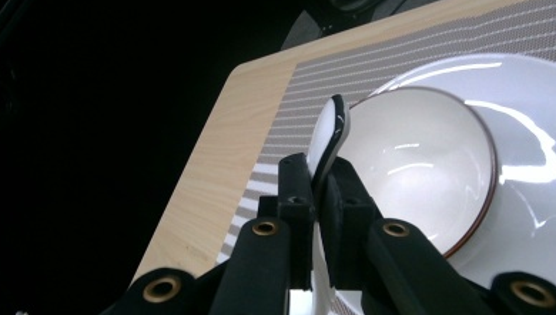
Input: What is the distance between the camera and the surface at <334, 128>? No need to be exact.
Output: 9 centimeters
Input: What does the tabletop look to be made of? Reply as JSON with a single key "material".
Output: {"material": "wood"}
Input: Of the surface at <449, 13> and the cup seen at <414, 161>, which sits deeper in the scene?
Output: the surface at <449, 13>
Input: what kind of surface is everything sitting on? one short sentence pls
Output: It's a light wood tabletop, partly covered by a striped grey and white placemat.
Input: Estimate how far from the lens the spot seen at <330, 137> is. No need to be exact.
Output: 9 centimeters
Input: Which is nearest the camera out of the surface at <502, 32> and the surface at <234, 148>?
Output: the surface at <502, 32>
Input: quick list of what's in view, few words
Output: gripper, spoon, bowl, plate, striped mat, table
